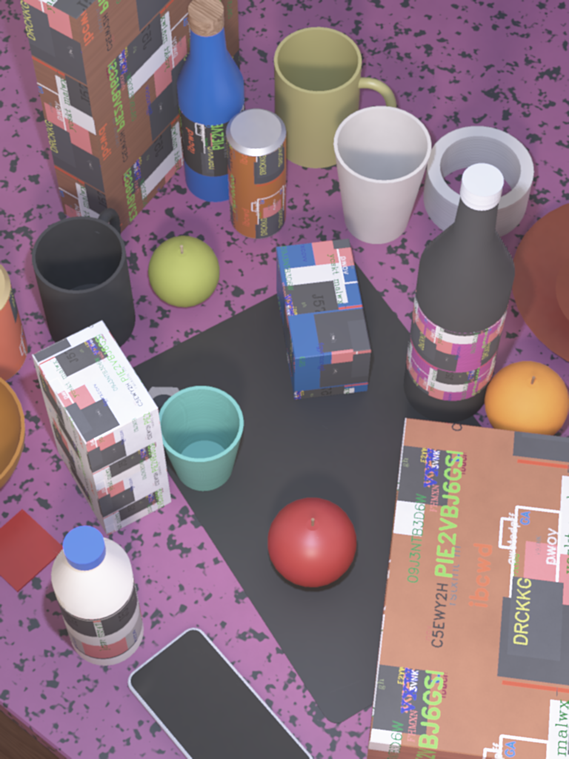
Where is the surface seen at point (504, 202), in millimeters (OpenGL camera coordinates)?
(203, 163, -1442)

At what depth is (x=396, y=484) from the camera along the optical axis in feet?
4.426

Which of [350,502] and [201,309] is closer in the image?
[350,502]

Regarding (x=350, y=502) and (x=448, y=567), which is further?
(x=350, y=502)

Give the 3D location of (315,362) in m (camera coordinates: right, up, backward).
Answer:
(0.027, 0.015, -1.338)

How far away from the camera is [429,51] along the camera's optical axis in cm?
159.7

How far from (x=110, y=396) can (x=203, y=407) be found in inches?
5.65

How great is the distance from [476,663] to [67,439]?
14.60 inches

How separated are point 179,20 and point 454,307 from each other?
371 mm

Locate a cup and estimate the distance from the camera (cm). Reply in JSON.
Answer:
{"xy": [380, 157], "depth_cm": 146.5}

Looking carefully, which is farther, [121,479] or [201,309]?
[201,309]

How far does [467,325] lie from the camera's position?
123.9 centimetres

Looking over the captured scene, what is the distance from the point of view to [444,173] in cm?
151.0

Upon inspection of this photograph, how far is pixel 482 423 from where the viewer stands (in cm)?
138.0

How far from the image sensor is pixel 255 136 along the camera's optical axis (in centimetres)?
137.2

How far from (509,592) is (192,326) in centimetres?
39.1

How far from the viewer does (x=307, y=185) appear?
4.959 feet

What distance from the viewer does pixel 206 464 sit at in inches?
50.47
